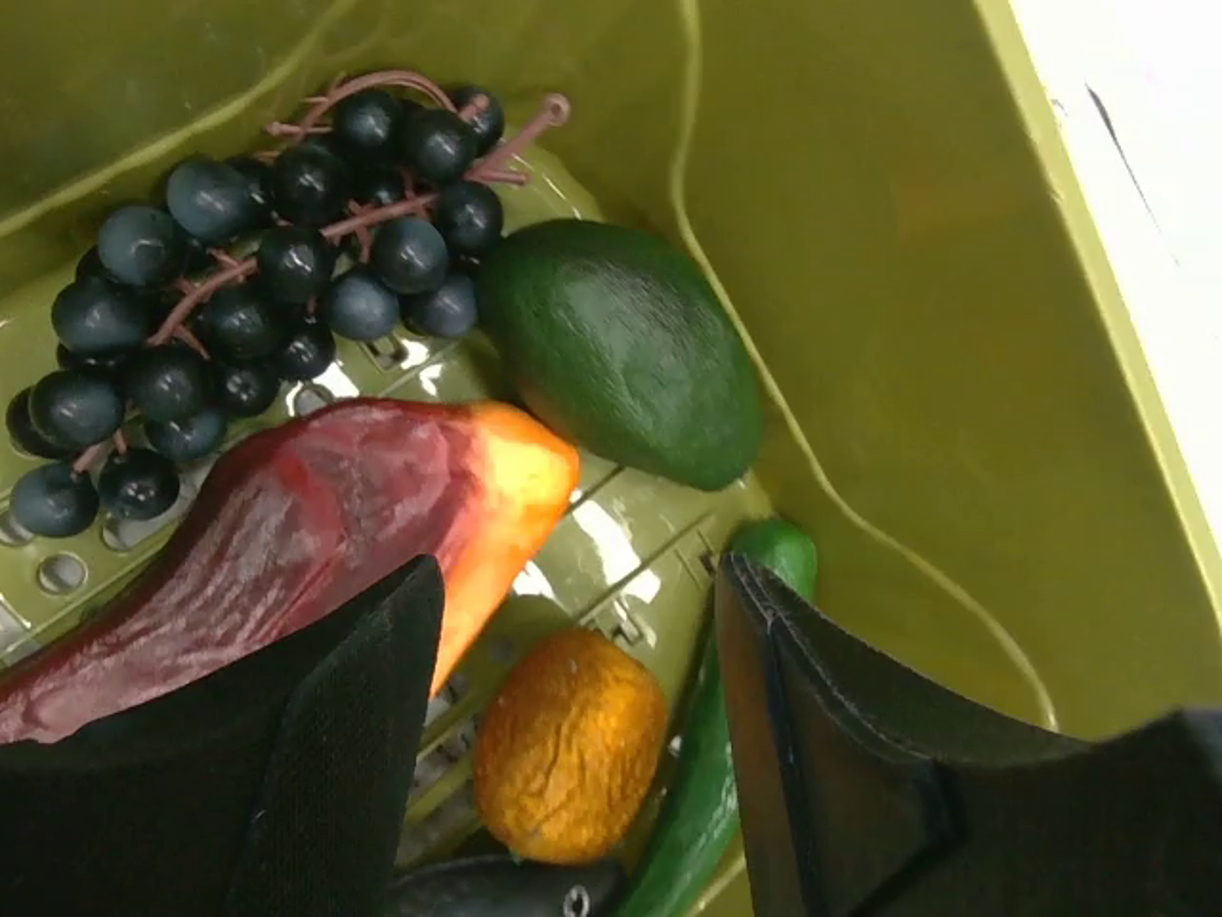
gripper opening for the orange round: 53 millimeters
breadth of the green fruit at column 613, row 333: 56 millimeters
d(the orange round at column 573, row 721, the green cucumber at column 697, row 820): 63 millimeters
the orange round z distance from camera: 229 millimeters
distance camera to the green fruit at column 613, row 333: 202 millimeters
